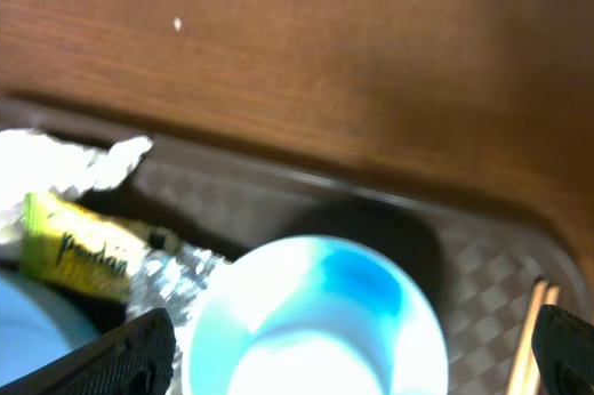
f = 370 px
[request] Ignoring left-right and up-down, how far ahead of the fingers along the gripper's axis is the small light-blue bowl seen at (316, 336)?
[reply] 2.7 cm
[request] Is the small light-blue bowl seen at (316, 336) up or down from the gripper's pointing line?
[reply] down
